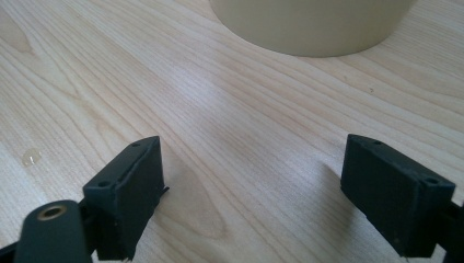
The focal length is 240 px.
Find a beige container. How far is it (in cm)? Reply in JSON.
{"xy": [311, 26], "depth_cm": 12.3}
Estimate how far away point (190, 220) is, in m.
0.10
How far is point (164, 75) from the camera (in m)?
0.13
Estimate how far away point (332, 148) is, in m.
0.11
